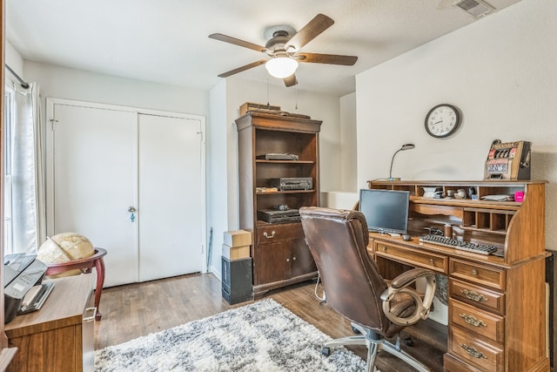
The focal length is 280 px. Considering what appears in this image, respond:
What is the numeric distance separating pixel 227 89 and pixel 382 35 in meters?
1.88

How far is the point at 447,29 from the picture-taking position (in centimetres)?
243

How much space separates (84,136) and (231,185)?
1.80 meters

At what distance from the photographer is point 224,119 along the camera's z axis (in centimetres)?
359

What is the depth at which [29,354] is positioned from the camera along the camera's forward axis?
3.61 ft

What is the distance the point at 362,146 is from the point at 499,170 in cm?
161

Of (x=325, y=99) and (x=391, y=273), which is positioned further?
(x=325, y=99)

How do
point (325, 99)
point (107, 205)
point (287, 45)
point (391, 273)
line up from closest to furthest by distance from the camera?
1. point (287, 45)
2. point (391, 273)
3. point (107, 205)
4. point (325, 99)

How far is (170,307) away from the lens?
2.90 m

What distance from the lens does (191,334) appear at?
2.36 meters

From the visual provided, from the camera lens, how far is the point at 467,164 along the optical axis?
7.87 feet

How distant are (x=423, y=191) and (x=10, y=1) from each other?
3.55m

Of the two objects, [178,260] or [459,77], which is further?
[178,260]

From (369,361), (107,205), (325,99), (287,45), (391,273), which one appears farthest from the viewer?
(325,99)

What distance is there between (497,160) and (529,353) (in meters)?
1.25

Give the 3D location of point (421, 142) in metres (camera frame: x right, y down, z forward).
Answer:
(1.42, -0.43, 2.77)

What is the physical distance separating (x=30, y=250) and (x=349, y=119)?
4.16 meters

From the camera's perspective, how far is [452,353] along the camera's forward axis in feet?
6.20

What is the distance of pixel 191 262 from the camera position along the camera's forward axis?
12.9ft

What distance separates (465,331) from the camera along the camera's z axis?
182 centimetres

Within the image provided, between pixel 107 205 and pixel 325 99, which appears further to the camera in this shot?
pixel 325 99

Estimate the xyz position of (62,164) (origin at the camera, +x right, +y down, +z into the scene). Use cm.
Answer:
(-246, -25, 319)

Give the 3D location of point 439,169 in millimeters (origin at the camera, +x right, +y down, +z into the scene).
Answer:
(1504, -154, 2611)
